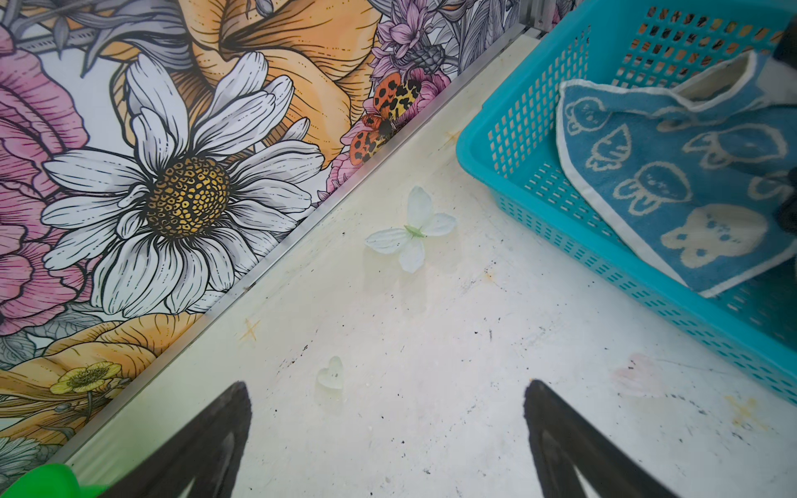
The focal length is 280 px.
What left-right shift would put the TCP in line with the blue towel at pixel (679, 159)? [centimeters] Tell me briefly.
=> Something like 31.1 centimeters to the right.
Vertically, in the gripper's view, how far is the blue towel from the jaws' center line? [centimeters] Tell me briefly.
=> About 2.6 centimeters up.
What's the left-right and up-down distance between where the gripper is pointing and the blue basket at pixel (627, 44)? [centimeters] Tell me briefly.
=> Approximately 26.7 centimeters to the right and 13.0 centimeters up.
